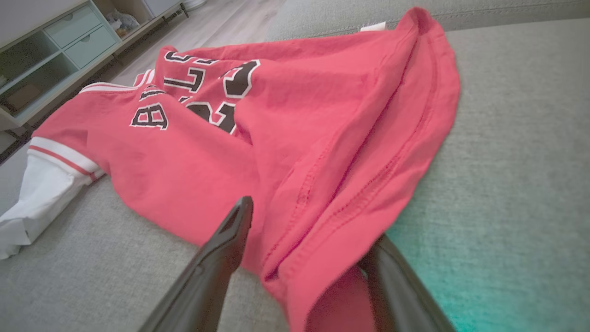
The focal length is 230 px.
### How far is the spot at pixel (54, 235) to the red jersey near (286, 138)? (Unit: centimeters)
18.7 centimeters.

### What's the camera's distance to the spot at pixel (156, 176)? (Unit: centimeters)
14.8 centimeters.

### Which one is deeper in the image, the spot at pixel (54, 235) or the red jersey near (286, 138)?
The spot at pixel (54, 235).

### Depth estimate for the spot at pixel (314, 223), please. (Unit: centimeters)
9.1 centimeters.

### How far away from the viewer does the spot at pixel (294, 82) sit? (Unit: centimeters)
16.3 centimeters.

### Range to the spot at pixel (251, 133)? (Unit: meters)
0.137 meters.

